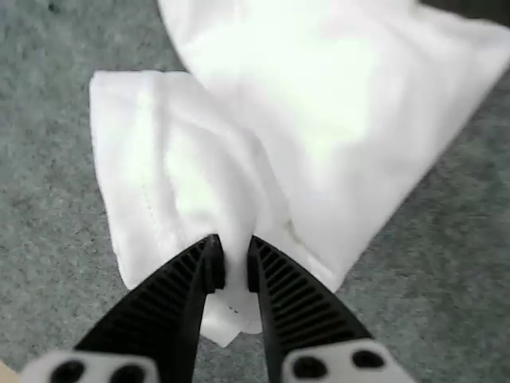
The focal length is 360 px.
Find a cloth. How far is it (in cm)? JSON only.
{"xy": [314, 111], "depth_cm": 15.5}
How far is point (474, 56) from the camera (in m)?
0.149
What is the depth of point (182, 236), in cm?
15.9
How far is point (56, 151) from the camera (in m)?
0.182
